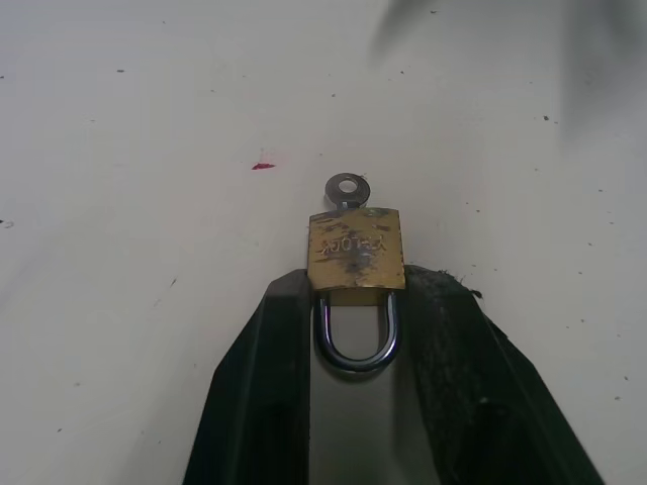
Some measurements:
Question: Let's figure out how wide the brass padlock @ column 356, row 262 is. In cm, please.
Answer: 2.3 centimeters

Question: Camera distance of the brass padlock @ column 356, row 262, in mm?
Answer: 94 millimeters

